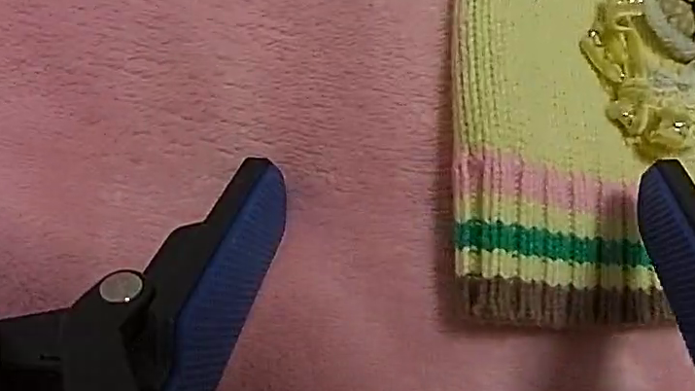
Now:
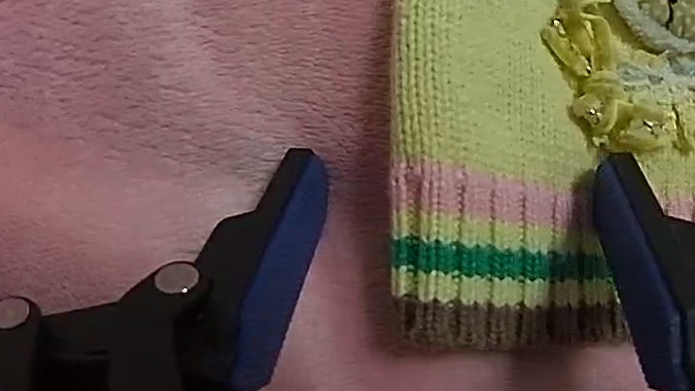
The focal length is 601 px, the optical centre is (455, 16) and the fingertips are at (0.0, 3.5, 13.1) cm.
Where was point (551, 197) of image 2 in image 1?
[596, 188]
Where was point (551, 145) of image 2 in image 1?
[593, 141]
